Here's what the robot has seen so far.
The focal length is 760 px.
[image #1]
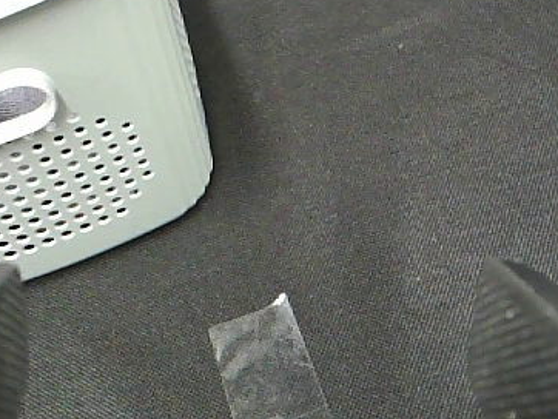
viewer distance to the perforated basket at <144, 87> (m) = 0.35
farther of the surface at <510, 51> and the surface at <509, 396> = surface at <510, 51>
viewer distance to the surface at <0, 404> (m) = 0.11
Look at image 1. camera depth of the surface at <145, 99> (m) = 0.36
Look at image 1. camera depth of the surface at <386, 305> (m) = 0.40
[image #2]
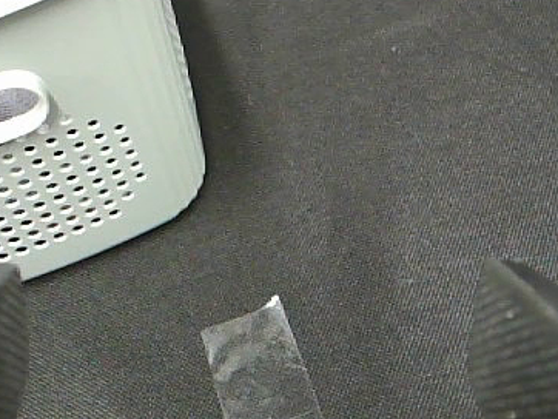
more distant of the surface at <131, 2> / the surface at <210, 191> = surface at <210, 191>
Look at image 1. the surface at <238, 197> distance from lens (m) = 0.45
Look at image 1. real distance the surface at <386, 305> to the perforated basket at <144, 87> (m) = 0.17
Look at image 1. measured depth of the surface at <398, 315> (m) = 0.40
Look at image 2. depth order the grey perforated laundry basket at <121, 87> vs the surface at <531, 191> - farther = surface at <531, 191>
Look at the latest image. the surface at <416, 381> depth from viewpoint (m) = 0.38
